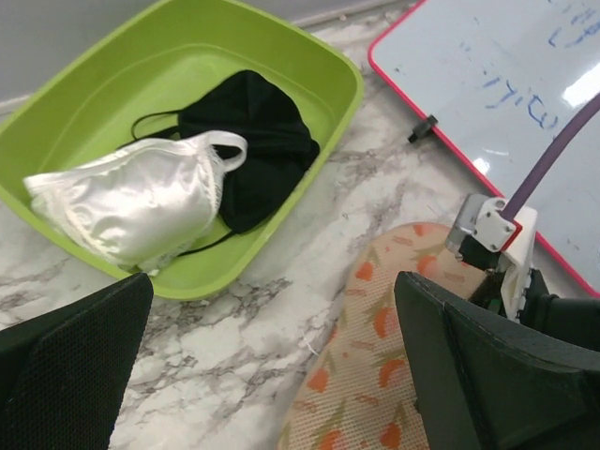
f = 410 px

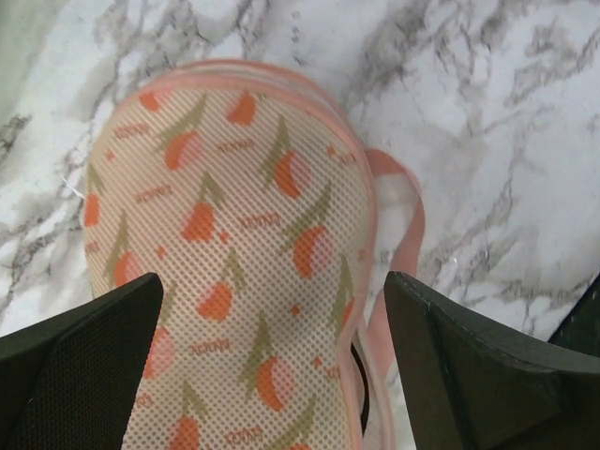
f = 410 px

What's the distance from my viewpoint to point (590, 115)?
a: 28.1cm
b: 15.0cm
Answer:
a
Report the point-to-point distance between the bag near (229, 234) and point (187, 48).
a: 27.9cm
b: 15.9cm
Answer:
b
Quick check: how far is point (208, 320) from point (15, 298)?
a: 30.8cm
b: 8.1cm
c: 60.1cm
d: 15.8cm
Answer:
d
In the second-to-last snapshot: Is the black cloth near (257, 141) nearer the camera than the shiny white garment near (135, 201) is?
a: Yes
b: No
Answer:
b
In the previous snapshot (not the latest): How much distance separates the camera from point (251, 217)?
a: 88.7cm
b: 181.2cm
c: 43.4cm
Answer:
c
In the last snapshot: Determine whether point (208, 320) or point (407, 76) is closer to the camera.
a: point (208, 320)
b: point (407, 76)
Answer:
a
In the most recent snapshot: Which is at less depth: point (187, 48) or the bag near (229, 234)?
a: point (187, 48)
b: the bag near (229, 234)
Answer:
b
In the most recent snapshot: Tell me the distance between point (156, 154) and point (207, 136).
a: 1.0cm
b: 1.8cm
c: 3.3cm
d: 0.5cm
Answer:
c
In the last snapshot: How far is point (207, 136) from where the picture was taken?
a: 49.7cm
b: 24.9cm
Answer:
b
